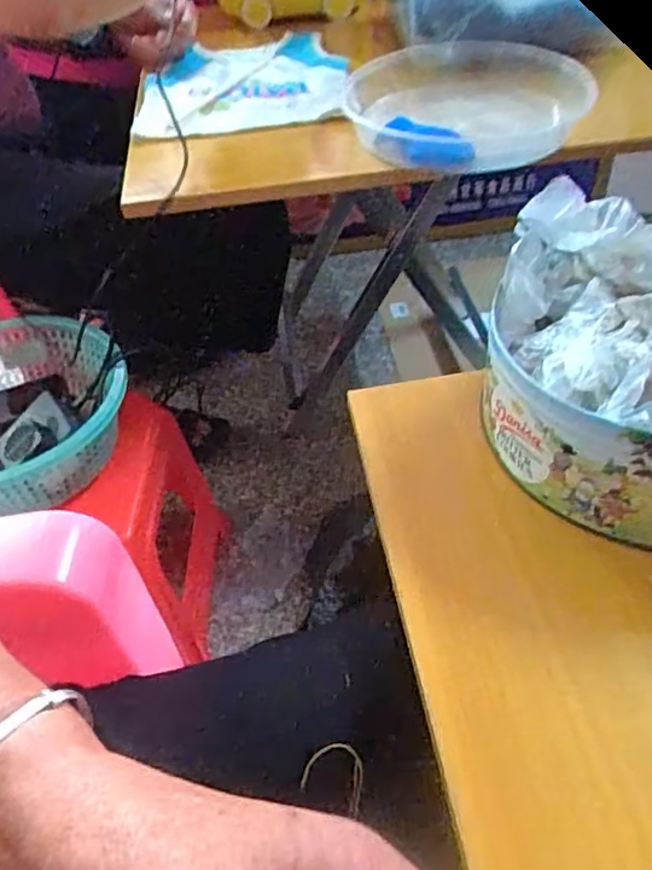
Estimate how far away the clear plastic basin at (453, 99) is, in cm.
69.0
